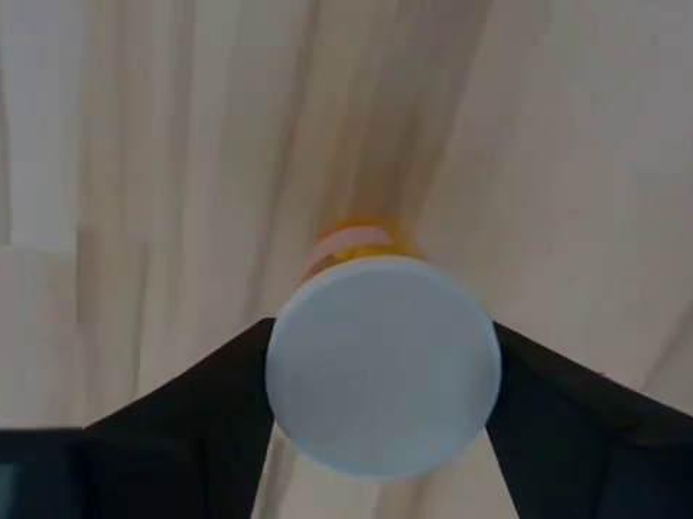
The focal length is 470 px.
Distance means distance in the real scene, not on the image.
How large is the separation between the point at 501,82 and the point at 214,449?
136 millimetres

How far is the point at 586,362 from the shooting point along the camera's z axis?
19.0 centimetres

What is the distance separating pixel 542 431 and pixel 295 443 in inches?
1.74

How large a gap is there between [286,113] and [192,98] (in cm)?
3.0

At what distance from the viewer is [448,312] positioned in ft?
0.274

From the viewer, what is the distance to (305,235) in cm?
16.4

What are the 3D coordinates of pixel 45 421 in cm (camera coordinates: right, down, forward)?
(-12.6, 6.8, 19.1)

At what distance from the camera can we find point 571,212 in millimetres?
165

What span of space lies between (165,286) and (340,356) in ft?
0.351

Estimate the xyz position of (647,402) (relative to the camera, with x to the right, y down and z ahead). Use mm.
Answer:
(44, 21, 68)

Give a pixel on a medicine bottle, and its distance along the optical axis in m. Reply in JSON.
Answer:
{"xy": [383, 361], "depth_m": 0.086}

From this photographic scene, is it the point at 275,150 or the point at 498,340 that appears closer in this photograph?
the point at 498,340

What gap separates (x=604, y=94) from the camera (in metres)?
0.150

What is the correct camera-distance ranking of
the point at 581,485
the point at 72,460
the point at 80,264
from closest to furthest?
the point at 72,460 → the point at 581,485 → the point at 80,264

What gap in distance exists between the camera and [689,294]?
0.589ft

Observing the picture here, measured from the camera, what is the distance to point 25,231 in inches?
6.28

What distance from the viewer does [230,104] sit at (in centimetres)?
14.7

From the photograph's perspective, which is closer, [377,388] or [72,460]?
[72,460]
